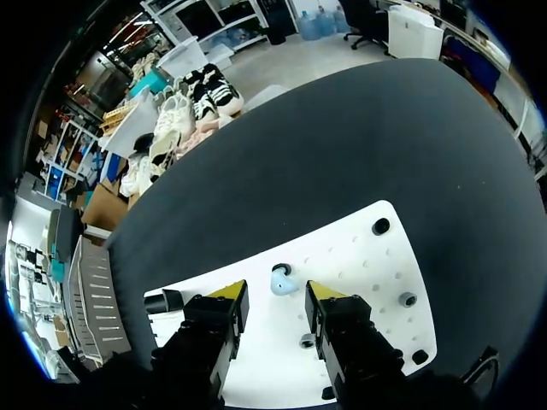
the surface at [421, 137] distance from viewpoint: 13 centimetres
more remote of the surface at [259, 81] and the surface at [198, 84]: the surface at [259, 81]
the surface at [307, 90] range from camera: 20 centimetres
